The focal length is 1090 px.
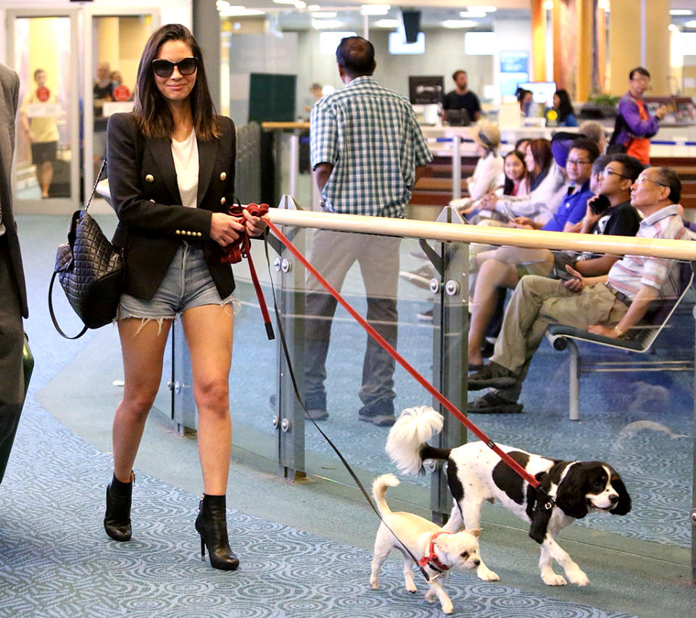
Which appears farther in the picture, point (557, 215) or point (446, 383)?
point (557, 215)

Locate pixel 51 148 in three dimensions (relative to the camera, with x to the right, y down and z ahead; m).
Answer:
(-4.19, -2.27, 15.33)

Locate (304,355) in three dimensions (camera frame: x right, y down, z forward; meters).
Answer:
(-0.16, 0.17, 4.02)

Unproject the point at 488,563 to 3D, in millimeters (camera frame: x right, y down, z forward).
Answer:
(416, 754, 3221)

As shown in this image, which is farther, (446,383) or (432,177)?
(432,177)

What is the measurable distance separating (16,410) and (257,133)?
9.67 meters

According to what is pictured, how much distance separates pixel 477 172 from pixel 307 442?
213 inches

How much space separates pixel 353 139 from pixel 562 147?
8.30 feet

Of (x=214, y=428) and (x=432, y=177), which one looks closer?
(x=214, y=428)

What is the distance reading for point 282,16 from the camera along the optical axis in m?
15.8

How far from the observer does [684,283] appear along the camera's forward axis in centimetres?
303

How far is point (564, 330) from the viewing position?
340 centimetres

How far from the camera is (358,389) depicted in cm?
388

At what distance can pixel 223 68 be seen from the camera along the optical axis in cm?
1392

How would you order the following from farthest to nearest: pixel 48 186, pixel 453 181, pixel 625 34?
pixel 625 34 > pixel 48 186 > pixel 453 181

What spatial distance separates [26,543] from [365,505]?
116 cm

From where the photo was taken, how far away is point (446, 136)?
1245 centimetres

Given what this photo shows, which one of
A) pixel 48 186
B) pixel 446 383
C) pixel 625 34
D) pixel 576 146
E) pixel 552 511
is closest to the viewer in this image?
pixel 552 511

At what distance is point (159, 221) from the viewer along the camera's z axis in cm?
296

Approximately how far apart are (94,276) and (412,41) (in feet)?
58.9

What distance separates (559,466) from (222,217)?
1138 millimetres

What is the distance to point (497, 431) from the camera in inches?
137

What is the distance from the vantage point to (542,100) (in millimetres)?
12609
